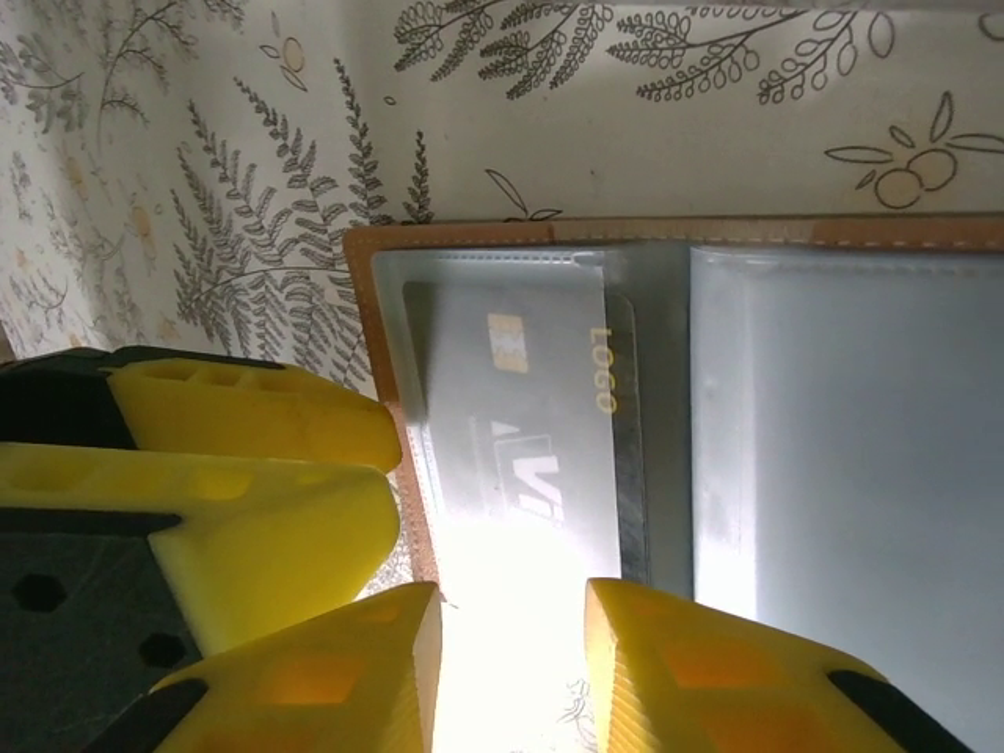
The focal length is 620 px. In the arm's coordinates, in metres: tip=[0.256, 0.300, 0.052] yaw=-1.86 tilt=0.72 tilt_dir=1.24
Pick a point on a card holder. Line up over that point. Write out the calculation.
Card holder: at (847, 471)
Spot straight below the gripper: (614, 520)
Error right in the picture ≈ 0.035 m
Error up in the picture ≈ 0.025 m
Picture right, in the arm's axes = (cos(yaw), sin(yaw)) = (cos(-1.86), sin(-1.86)) = (-0.285, -0.958)
Picture up, in the arm's axes = (-sin(yaw), cos(yaw)) = (0.958, -0.285)
Move = error right × picture right + error up × picture up = 0.035 × (-0.285, -0.958) + 0.025 × (0.958, -0.285) = (0.014, -0.041) m
Target = tip + move = (0.256, 0.300) + (0.014, -0.041) = (0.270, 0.259) m
Distance to move = √(0.014² + (-0.041)²) = 0.043 m
Lined up to begin with (within 0.02 m)? 0.043 ≥ 0.02, so no
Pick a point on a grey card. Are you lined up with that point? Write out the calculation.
Grey card: at (518, 408)
Spot straight below the gripper: (614, 520)
Error right in the picture ≈ -0.023 m
Error up in the picture ≈ 0.016 m
Picture right, in the arm's axes = (cos(yaw), sin(yaw)) = (cos(-1.86), sin(-1.86)) = (-0.285, -0.958)
Picture up, in the arm's axes = (-sin(yaw), cos(yaw)) = (0.958, -0.285)
Move = error right × picture right + error up × picture up = -0.023 × (-0.285, -0.958) + 0.016 × (0.958, -0.285) = (0.022, 0.017) m
Target = tip + move = (0.256, 0.300) + (0.022, 0.017) = (0.278, 0.317) m
Distance to move = √(0.022² + 0.017²) = 0.028 m
Lined up (within 0.02 m)? 0.028 ≥ 0.02, so no
